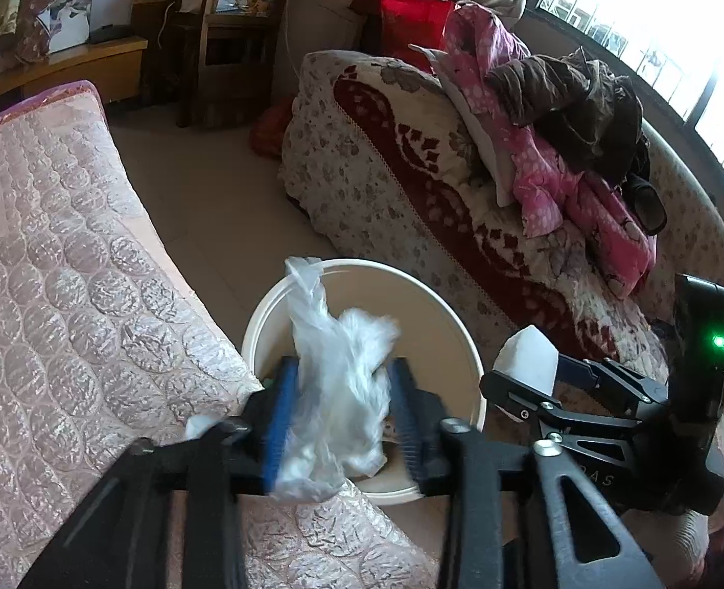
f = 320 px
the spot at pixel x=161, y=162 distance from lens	871 millimeters.
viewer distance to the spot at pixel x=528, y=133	452 millimeters.
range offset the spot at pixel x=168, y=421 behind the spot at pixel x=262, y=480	68 millimeters.
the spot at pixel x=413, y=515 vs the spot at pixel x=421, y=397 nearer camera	The spot at pixel x=421, y=397.
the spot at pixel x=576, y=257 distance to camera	513 millimeters.
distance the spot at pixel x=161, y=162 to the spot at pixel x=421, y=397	1170 millimeters.
